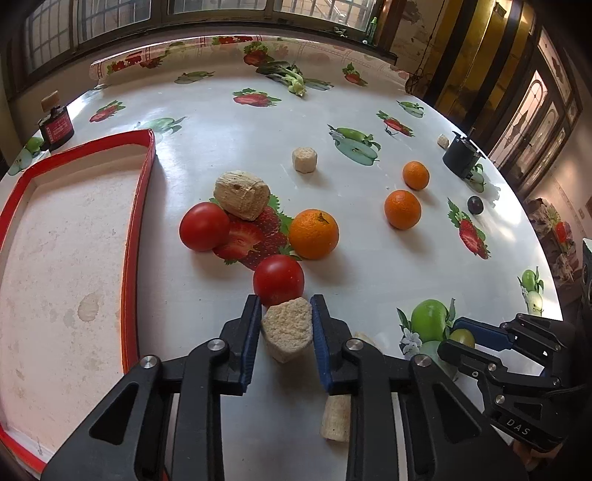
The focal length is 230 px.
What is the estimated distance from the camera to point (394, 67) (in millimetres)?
474

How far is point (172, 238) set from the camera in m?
0.154

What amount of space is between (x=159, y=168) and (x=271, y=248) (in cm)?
14.0

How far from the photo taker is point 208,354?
7.3 centimetres

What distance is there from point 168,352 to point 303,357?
8.1 centimetres

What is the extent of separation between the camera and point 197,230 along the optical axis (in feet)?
0.447

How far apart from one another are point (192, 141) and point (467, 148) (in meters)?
0.409

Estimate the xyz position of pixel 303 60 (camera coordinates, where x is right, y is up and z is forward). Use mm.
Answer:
(50, 470, 447)

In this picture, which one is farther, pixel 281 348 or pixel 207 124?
pixel 207 124

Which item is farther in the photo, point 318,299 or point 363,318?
point 363,318

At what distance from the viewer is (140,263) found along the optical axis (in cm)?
13.8

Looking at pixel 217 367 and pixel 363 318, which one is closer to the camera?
pixel 217 367

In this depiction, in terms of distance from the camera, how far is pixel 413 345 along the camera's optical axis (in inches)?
5.39

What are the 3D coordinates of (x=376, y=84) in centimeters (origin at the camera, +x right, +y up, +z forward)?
(26.9, 46.0, 50.5)

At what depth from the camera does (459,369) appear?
0.104m

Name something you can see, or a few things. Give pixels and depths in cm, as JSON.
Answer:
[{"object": "red tray", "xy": [138, 207], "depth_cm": 13.8}, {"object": "red tomato", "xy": [278, 279], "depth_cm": 12.1}, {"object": "orange", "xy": [313, 234], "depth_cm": 14.5}]

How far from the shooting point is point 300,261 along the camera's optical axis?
161 mm

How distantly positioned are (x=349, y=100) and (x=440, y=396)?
478 mm
